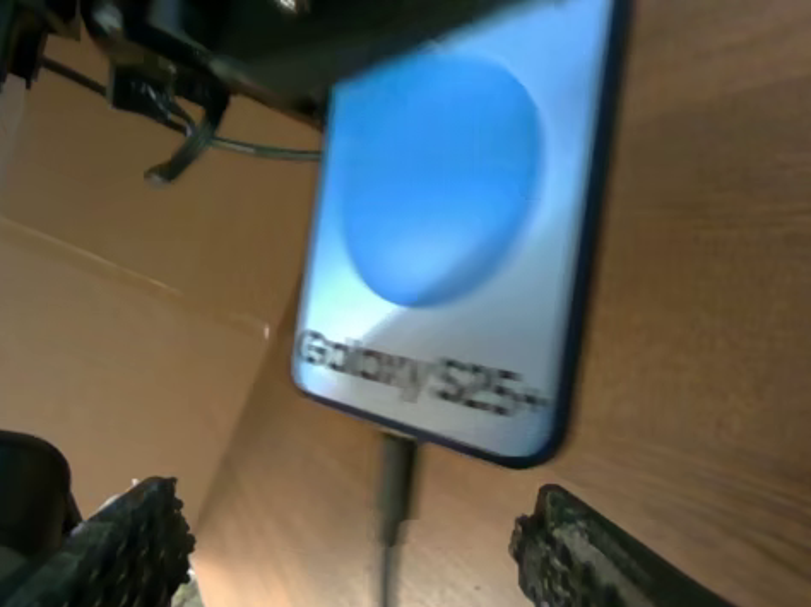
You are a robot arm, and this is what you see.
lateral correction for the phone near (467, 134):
1.0 in right
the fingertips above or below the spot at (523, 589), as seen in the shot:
above
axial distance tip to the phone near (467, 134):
2.2 in
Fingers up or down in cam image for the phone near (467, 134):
up
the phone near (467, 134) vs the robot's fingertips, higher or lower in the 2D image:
higher
